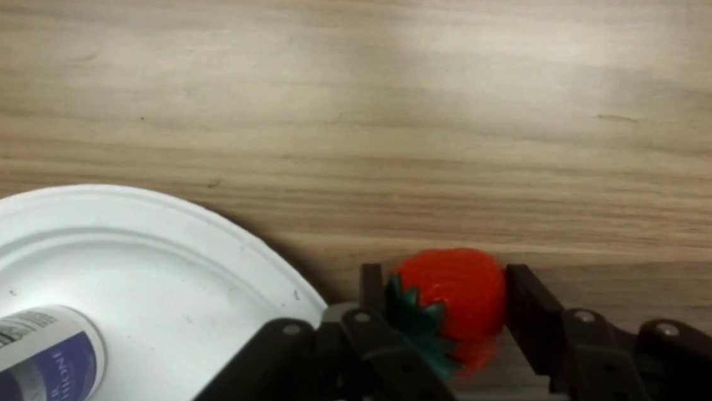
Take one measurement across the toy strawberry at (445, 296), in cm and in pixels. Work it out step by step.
Physical size ≈ 4.3 cm
Endpoints: (443, 249), (449, 376)
Size in pixels = √((449 − 443)² + (376 − 249)²) = 127 px
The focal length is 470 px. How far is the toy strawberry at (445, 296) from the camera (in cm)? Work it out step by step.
Depth = focal length × physical size ÷ size in pixels = 470 × 4.3 ÷ 127 = 15.9 cm
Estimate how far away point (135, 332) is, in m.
0.198
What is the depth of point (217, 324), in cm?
19.3
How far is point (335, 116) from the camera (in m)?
0.184
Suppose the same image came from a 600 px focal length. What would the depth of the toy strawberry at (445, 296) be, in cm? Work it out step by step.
Depth = focal length × physical size ÷ size in pixels = 600 × 4.3 ÷ 127 = 20.3 cm
